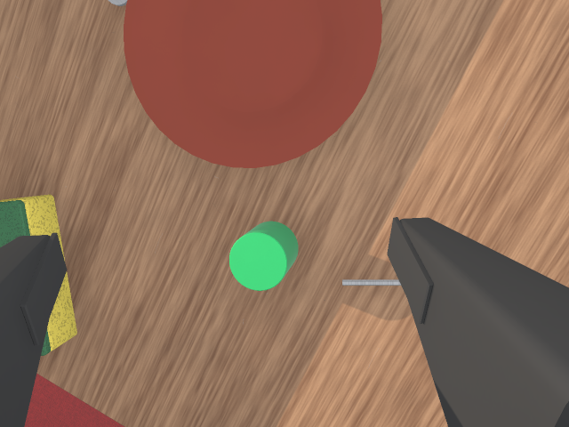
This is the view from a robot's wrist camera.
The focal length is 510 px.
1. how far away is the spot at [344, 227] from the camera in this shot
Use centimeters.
34.7 centimeters
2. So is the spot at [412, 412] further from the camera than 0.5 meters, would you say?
No
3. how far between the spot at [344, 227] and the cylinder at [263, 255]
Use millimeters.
64 millimeters
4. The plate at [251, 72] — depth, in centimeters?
33.9 centimeters
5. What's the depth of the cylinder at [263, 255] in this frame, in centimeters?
31.6 centimeters
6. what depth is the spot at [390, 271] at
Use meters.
0.346 meters
